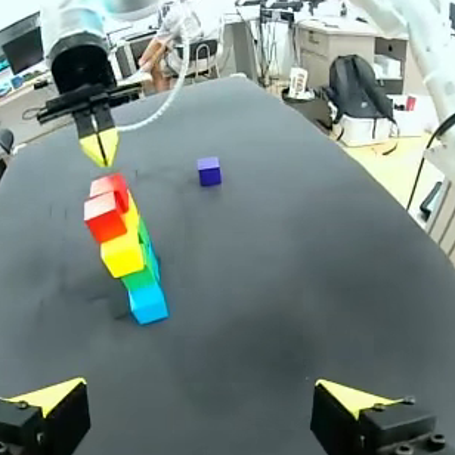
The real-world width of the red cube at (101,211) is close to 3.1cm.
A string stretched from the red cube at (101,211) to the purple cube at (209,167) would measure 21.6cm.
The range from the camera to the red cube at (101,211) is 25.5cm.
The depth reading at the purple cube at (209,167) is 42.3cm.
